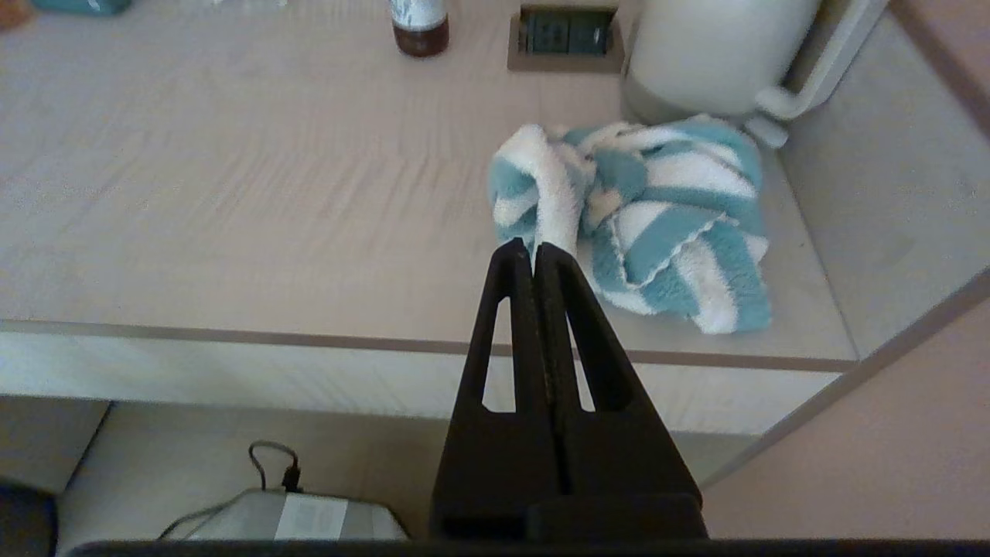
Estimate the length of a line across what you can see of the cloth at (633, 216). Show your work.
Physical size ≈ 20.4 cm
Edges: (489, 203), (764, 229)
Size in the image = √((764 - 489)² + (229 - 203)²) = 276 px
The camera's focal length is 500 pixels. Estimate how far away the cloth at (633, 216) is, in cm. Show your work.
Depth = focal length × physical size / size in the image = 500 × 20.4 / 276 = 37.0 cm
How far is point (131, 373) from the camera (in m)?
0.464
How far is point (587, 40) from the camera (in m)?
0.585
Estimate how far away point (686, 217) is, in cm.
33.6
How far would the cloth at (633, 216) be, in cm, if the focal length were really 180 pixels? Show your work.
Depth = focal length × physical size / size in the image = 180 × 20.4 / 276 = 13.3 cm
